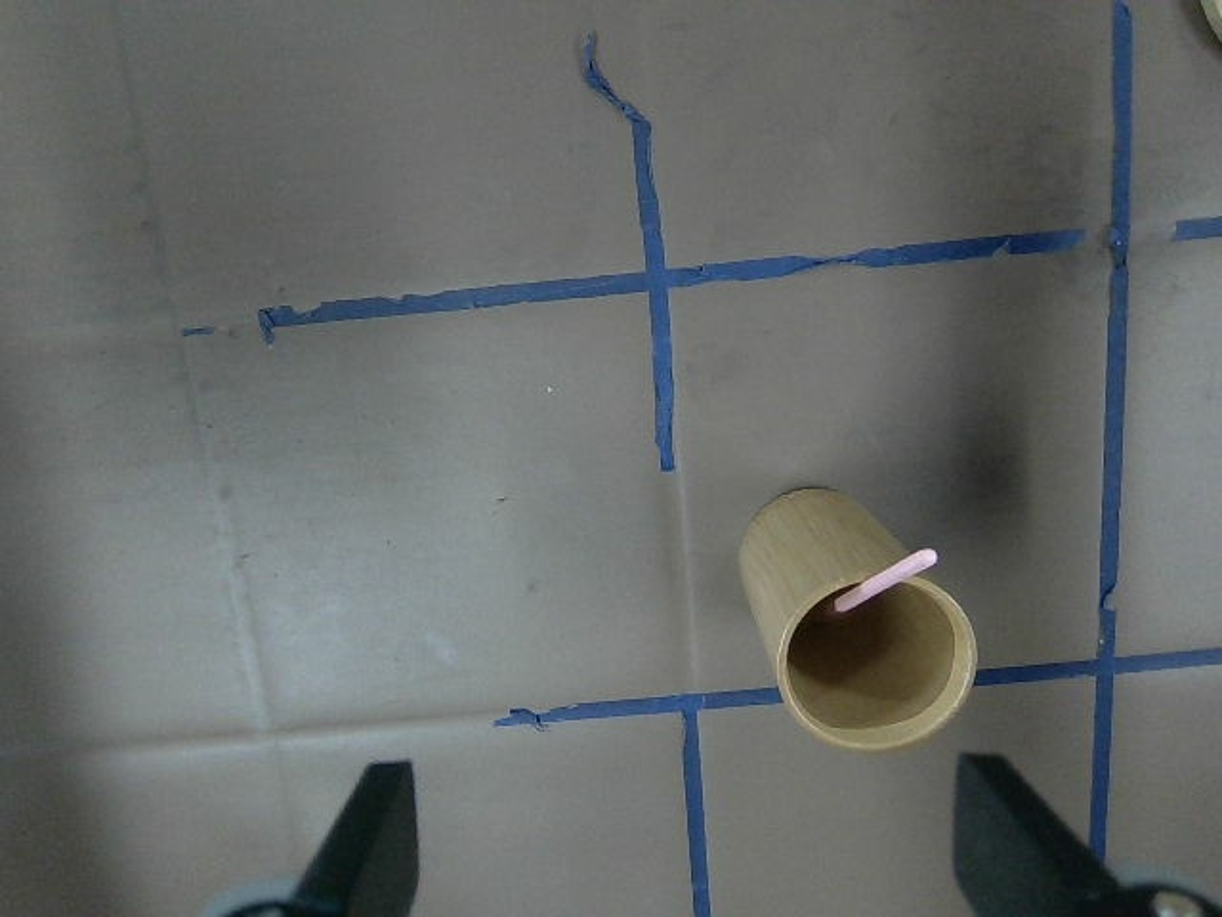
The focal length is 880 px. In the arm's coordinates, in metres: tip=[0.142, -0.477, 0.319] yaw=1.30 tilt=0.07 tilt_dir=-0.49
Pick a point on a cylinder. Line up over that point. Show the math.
Cylinder: at (871, 677)
Spot straight below the gripper: (647, 472)
Gap right in the picture ≈ 0.104 m
Gap up in the picture ≈ -0.087 m
Picture right, in the arm's axes = (cos(yaw), sin(yaw)) = (cos(1.30), sin(1.30)) = (0.267, 0.964)
Picture up, in the arm's axes = (-sin(yaw), cos(yaw)) = (-0.964, 0.267)
Move = gap right × picture right + gap up × picture up = 0.104 × (0.267, 0.964) + (-0.087) × (-0.964, 0.267) = (0.112, 0.077) m
Goal = tip + move = (0.142, -0.477) + (0.112, 0.077) = (0.254, -0.400) m
Distance to move = √(0.112² + 0.077²) = 0.136 m
Lined up before the move (within 0.02 m)? 0.136 ≥ 0.02, so no
